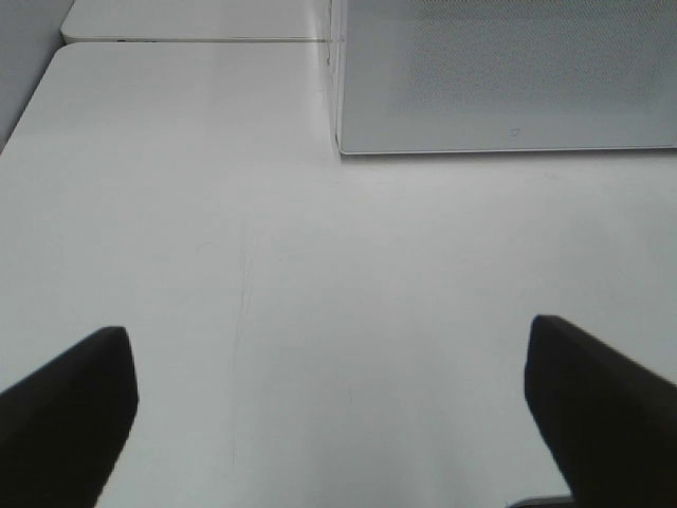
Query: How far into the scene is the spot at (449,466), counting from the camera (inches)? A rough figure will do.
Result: approx. 14 in
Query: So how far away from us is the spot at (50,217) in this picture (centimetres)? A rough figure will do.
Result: approx. 48 cm
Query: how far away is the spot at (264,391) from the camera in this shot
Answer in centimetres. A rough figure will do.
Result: approx. 38 cm
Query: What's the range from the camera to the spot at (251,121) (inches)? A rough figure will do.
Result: approx. 23 in
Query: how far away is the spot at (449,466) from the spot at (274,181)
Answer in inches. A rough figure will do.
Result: approx. 12 in
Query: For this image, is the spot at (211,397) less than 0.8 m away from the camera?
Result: yes
